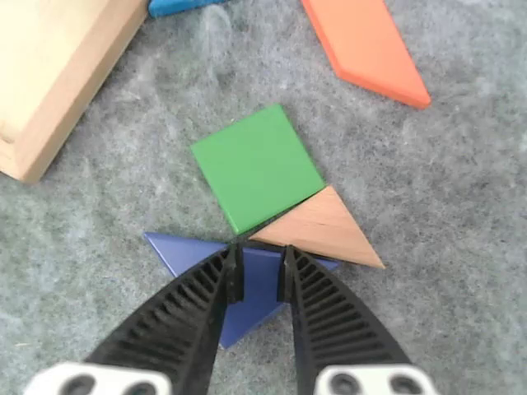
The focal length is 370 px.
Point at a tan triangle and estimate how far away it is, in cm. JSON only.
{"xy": [317, 231], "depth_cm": 13.0}
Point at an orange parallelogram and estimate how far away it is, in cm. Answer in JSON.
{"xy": [362, 45], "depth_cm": 13.8}
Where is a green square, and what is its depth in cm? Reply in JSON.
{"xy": [257, 164], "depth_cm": 13.1}
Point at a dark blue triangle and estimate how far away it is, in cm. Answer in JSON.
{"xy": [183, 251], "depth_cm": 12.8}
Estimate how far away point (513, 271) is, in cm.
14.1
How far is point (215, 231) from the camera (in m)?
0.137
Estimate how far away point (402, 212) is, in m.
0.141
